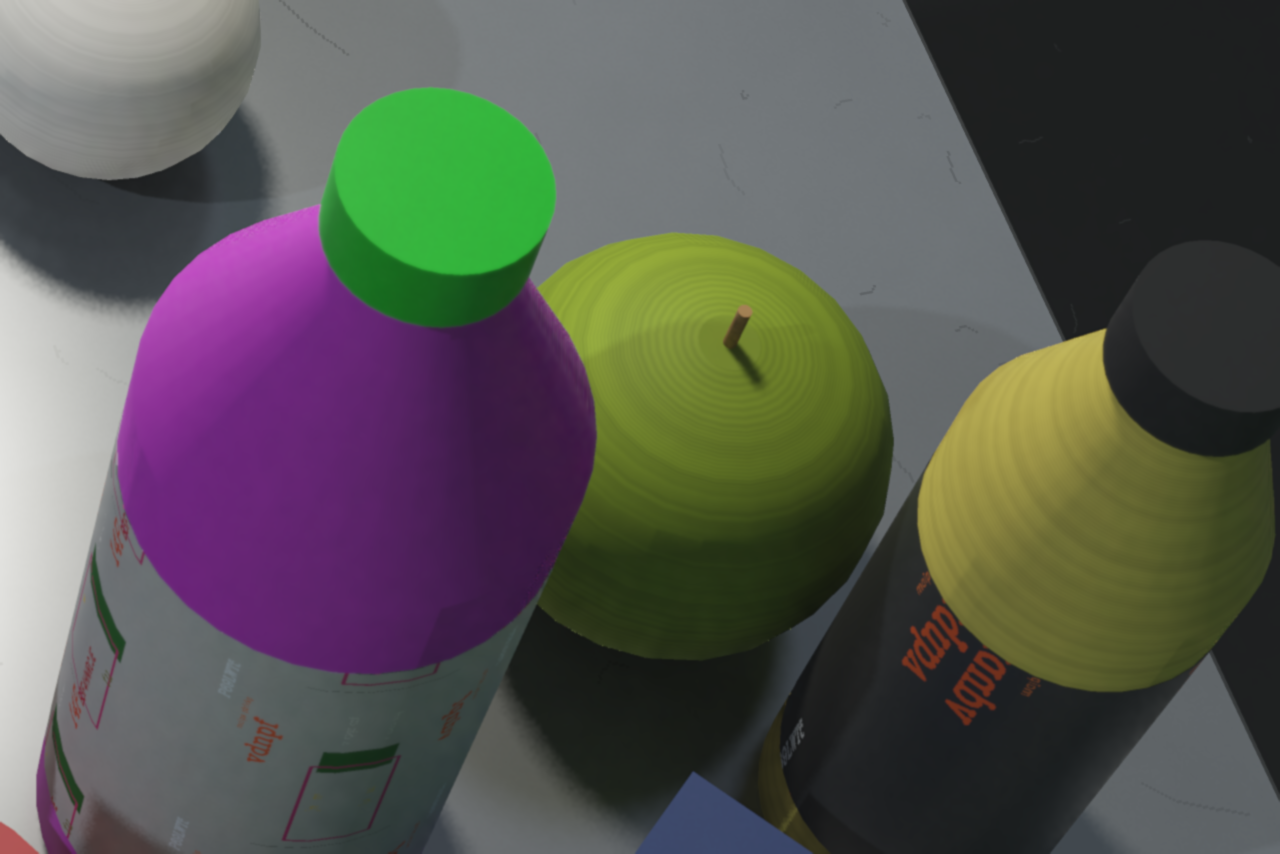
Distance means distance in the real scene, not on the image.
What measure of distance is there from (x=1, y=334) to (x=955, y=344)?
18.8 cm

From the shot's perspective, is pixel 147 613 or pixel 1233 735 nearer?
pixel 147 613

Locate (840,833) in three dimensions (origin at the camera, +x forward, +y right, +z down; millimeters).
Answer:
(658, 35, 71)

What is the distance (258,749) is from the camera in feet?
1.865

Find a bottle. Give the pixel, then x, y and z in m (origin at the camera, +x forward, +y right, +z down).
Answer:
[1046, 579], at (0.579, 0.063, 0.023)

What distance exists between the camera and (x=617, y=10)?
77.0 centimetres

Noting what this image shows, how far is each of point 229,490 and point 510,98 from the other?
240 millimetres

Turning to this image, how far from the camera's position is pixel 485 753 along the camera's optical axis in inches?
26.57

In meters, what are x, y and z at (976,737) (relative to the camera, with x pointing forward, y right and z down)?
(0.615, 0.055, 0.051)

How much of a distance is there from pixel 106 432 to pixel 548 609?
0.091m

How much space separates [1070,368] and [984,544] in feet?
0.101

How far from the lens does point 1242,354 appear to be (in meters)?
0.554

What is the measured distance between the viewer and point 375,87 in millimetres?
745

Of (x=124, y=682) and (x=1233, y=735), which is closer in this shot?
(x=124, y=682)

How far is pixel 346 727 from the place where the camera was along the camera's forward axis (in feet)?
1.842

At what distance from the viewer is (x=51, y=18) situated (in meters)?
0.674

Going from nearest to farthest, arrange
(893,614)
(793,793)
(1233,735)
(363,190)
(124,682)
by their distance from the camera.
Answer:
(363,190)
(124,682)
(893,614)
(793,793)
(1233,735)

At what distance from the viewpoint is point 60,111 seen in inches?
26.79
